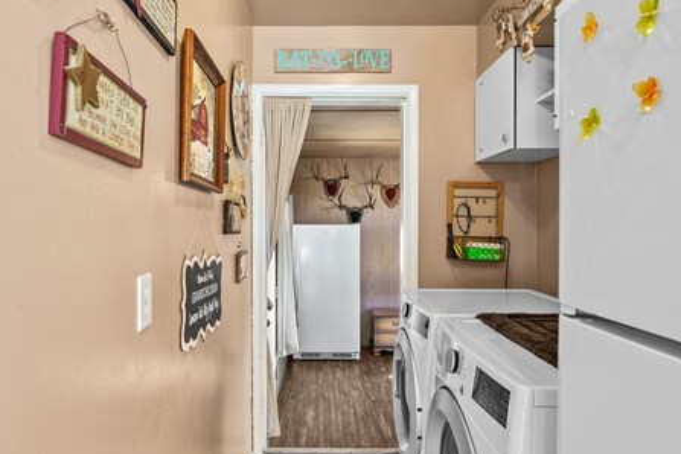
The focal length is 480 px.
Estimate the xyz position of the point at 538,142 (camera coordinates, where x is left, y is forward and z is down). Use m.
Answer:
(-0.82, 2.08, -0.35)

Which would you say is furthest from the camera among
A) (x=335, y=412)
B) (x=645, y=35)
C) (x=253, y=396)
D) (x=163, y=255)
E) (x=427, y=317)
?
(x=335, y=412)

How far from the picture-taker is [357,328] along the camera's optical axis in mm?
4890

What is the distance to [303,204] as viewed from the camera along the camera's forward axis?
5577 mm

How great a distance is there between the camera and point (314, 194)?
5.60 meters

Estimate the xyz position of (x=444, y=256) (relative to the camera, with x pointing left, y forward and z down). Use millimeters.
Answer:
(-559, 2676, 163)

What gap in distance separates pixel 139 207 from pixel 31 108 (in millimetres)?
396

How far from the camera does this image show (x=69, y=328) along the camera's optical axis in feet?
2.33

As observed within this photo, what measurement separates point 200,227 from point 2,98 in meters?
0.95

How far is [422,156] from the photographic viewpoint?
2.66 m

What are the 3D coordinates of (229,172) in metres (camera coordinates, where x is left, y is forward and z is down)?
(0.46, 1.93, -0.22)

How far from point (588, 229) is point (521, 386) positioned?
43cm

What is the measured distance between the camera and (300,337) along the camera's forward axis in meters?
4.81

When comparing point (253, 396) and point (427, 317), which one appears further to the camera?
point (253, 396)

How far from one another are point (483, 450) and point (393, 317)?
4150 mm

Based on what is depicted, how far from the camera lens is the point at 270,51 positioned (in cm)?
264

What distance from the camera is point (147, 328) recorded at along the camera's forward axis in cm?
102

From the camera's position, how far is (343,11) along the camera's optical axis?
96.8 inches

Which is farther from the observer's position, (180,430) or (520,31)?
(520,31)

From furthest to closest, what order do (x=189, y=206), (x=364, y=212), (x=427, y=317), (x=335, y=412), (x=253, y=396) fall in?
(x=364, y=212) > (x=335, y=412) > (x=253, y=396) > (x=427, y=317) > (x=189, y=206)

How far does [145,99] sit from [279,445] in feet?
7.87

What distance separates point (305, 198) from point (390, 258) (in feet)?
3.98

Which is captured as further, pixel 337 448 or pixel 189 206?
pixel 337 448
